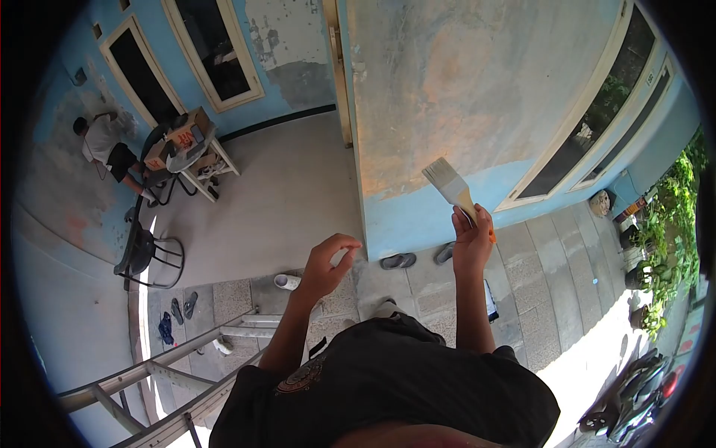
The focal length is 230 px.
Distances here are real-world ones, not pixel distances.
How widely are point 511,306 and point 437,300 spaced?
0.650 metres

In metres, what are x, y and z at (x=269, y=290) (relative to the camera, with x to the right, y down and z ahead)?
(-0.697, 0.503, 1.528)

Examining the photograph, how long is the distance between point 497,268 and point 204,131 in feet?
8.537

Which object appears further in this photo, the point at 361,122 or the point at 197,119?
the point at 197,119

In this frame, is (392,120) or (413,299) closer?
(392,120)

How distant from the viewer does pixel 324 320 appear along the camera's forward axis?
1.464 meters

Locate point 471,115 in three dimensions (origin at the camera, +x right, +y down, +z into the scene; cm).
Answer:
(29.8, -29.8, 54.1)

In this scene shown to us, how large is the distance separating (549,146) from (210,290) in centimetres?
239.7

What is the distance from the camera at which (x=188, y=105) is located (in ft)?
5.072

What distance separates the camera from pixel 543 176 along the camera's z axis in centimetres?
149.6

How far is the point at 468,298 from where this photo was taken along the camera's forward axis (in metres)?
0.402

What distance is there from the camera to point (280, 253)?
67.37 inches

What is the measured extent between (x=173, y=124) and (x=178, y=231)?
1.010 metres

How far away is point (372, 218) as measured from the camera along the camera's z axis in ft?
3.366

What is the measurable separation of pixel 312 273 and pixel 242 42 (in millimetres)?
2157

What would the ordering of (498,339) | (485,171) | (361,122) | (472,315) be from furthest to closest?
(498,339) → (485,171) → (361,122) → (472,315)

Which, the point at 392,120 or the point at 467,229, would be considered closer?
the point at 467,229

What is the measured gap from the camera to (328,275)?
398 mm

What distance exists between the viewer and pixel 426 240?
1488 mm

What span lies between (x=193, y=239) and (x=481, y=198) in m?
2.230

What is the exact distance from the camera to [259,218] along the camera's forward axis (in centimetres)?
180.8

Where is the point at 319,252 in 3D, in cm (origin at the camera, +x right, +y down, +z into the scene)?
(-8.0, 5.4, 40.7)

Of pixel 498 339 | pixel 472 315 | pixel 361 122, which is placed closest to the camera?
pixel 472 315
